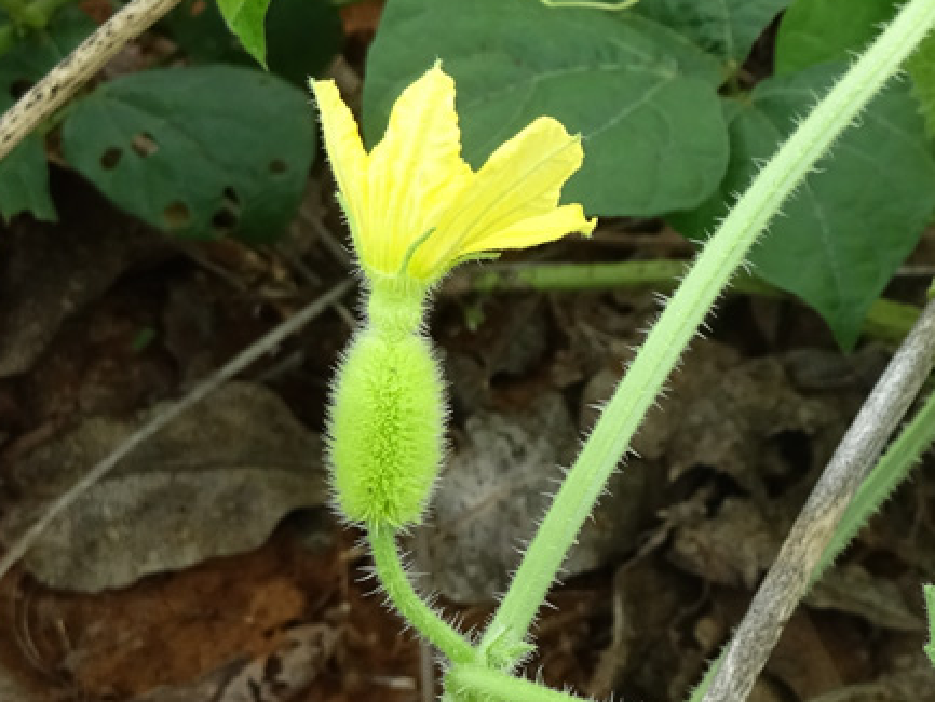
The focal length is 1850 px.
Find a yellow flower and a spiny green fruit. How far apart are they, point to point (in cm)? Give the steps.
Yellow flower: pixel (441, 189), depth ≈ 14.6 cm
Spiny green fruit: pixel (387, 422), depth ≈ 14.9 cm
Offset across the image ≈ 1.9 cm
Depth offset = 14.9 − 14.6 = 0.3 cm
Total distance = √(offset across the image² + depth offset²) = √(1.9² + 0.3²) = 1.9 cm
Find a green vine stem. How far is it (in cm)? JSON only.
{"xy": [754, 223], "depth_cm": 17.0}
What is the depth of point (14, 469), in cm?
25.4
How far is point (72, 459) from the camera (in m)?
0.25
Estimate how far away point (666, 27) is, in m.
0.24
